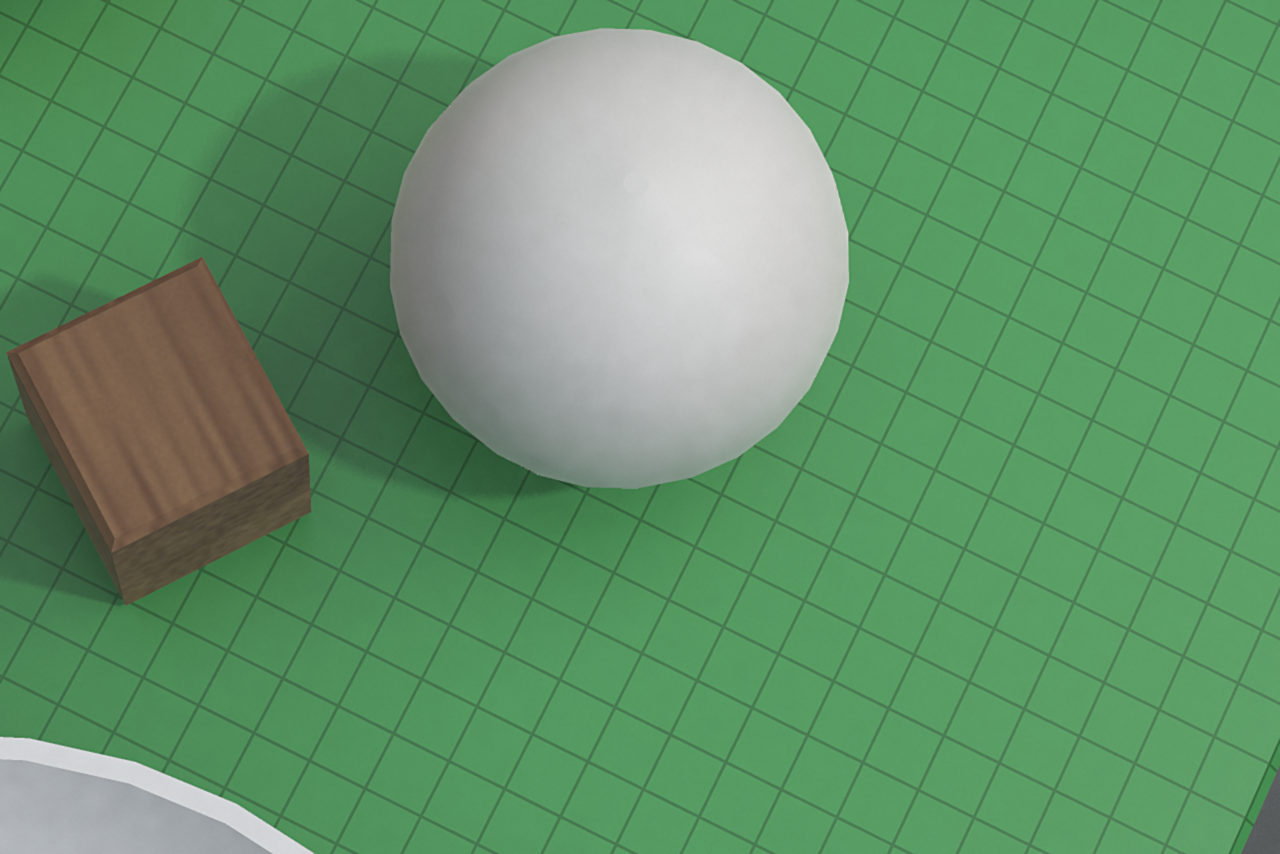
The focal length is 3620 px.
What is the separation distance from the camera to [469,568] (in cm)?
54.6

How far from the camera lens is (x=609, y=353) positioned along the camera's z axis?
49.6 centimetres

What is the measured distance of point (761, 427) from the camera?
1.693 ft

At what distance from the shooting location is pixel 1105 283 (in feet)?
1.858

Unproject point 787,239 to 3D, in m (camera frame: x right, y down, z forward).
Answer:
(0.020, -0.026, 0.502)

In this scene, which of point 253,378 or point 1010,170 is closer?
point 253,378

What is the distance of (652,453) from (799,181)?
43 millimetres

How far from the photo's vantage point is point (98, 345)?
0.513 m

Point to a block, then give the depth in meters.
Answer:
[163,430], 0.511 meters

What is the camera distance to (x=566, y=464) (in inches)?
20.18

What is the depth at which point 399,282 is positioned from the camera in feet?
1.691

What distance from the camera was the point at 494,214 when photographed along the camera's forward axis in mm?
498

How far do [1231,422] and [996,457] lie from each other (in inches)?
1.48

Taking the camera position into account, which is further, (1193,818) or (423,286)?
(1193,818)

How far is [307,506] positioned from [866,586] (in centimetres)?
8.5

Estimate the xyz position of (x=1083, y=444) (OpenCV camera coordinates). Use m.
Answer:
(0.068, 0.003, 0.559)

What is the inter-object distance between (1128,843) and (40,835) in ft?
0.531
